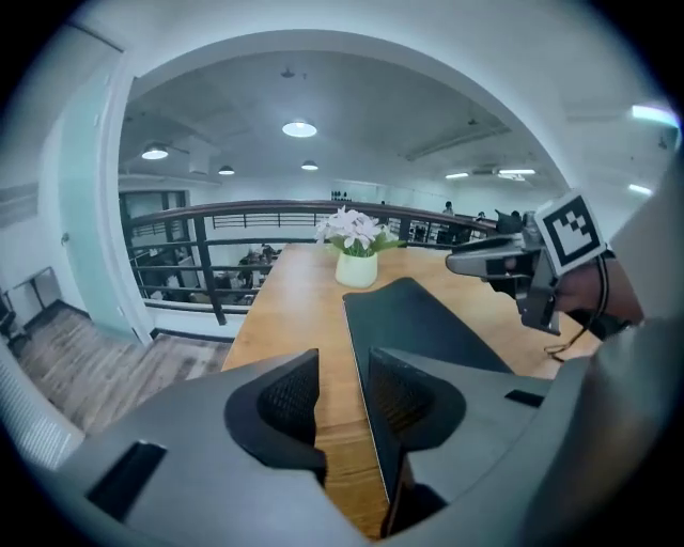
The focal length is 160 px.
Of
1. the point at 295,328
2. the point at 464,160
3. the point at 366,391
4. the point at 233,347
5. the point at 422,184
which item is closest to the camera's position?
the point at 366,391

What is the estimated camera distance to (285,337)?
0.766 ft

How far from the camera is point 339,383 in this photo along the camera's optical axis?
6.78 inches

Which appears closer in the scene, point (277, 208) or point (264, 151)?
point (277, 208)

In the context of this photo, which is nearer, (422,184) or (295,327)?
(295,327)

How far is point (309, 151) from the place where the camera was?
5.041 metres

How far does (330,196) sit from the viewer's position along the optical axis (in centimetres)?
689.0

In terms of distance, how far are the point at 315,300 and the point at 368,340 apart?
0.472 feet

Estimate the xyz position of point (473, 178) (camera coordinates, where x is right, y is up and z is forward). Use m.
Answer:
(5.650, 3.919, 5.180)

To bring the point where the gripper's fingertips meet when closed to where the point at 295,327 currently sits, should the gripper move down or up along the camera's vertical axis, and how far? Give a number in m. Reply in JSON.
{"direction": "down", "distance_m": 0.042}

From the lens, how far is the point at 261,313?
27.8 cm

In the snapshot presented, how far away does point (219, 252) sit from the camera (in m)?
5.877

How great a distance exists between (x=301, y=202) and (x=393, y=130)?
16.510 feet

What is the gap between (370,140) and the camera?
14.885 feet

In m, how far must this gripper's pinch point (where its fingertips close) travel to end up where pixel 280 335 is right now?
0.170

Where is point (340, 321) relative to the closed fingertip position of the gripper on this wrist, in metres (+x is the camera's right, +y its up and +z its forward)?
(-0.010, -0.037, 0.171)

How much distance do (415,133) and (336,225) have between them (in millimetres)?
5654

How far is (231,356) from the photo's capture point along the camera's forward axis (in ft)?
0.602

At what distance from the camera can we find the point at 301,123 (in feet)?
6.041

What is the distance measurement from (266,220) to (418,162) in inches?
280.47

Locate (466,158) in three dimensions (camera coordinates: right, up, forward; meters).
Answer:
(4.505, 4.045, 4.243)

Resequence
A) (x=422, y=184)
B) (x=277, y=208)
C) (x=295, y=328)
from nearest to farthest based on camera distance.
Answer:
(x=295, y=328) < (x=277, y=208) < (x=422, y=184)

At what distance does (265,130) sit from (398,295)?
5.750 metres

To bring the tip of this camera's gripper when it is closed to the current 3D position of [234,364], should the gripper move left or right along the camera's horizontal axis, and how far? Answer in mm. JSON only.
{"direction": "left", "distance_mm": 149}

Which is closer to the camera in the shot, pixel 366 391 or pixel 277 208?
pixel 366 391

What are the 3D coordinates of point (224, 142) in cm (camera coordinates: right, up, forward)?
(-371.9, 410.9, 367.4)

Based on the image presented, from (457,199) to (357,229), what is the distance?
8.941m
